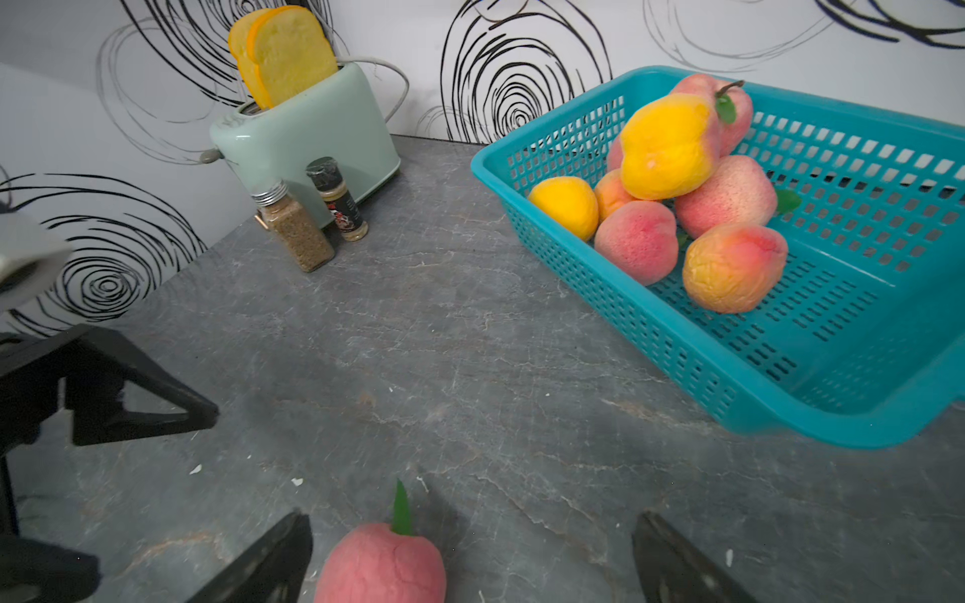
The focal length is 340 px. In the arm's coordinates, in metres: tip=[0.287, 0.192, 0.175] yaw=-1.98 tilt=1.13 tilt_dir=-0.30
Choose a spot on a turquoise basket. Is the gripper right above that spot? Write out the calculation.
Turquoise basket: at (842, 363)
Spot straight below the gripper: (534, 541)
Gap right in the image ≈ 0.238 m
Gap up in the image ≈ 0.101 m
Image right, in the arm's axes = (cos(yaw), sin(yaw)) = (cos(-1.98), sin(-1.98)) = (-0.398, -0.917)
Image up, in the arm's axes = (-sin(yaw), cos(yaw)) = (0.917, -0.398)
Move = gap right * image right + gap up * image up = 0.238 * (-0.398, -0.917) + 0.101 * (0.917, -0.398) = (-0.002, -0.258) m
New position = tip + move = (0.287, 0.192) + (-0.002, -0.258) = (0.285, -0.066) m
Distance to move = sqrt((-0.002)^2 + (-0.258)^2) = 0.258 m
Lined up (within 0.02 m)? 0.258 >= 0.02, so no
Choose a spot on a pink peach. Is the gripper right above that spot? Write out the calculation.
Pink peach: at (638, 243)
Spot straight below the gripper: (534, 541)
Gap right in the image ≈ 0.112 m
Gap up in the image ≈ 0.190 m
Image right, in the arm's axes = (cos(yaw), sin(yaw)) = (cos(-1.98), sin(-1.98)) = (-0.398, -0.917)
Image up, in the arm's axes = (-sin(yaw), cos(yaw)) = (0.917, -0.398)
Move = gap right * image right + gap up * image up = 0.112 * (-0.398, -0.917) + 0.190 * (0.917, -0.398) = (0.130, -0.178) m
New position = tip + move = (0.287, 0.192) + (0.130, -0.178) = (0.417, 0.014) m
Distance to move = sqrt(0.130^2 + (-0.178)^2) = 0.220 m
Lined up (within 0.02 m)? 0.220 >= 0.02, so no
